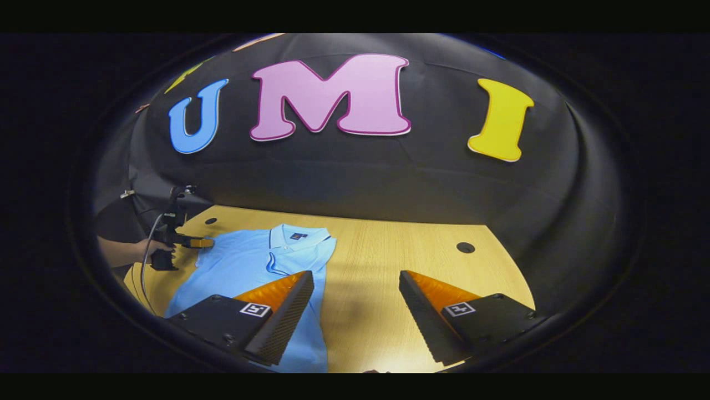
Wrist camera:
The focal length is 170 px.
distance from camera to the surface at x=317, y=333 = 8 inches.
distance from camera to the surface at x=417, y=230 = 19 inches.
distance from camera to the surface at x=305, y=95 = 10 inches.
distance from camera to the surface at x=318, y=118 = 12 inches.
distance from camera to the surface at x=337, y=196 = 19 inches.
distance from camera to the surface at x=337, y=245 = 17 inches.
